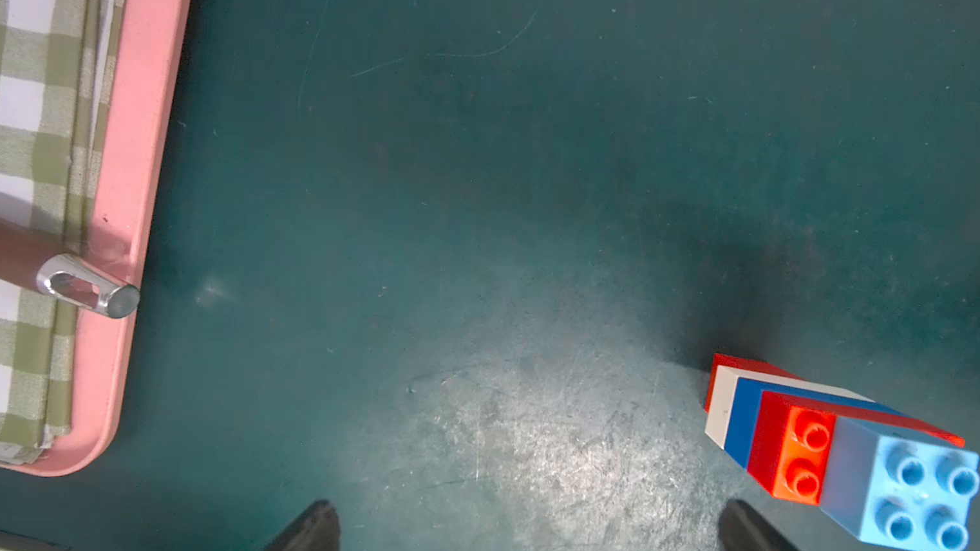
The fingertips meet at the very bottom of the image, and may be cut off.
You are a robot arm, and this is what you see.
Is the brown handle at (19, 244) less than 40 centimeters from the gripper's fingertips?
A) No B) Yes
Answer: B
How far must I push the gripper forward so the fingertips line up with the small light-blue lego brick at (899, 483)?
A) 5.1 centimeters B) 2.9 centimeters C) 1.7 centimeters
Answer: B
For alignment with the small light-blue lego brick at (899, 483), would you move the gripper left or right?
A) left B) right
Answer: B
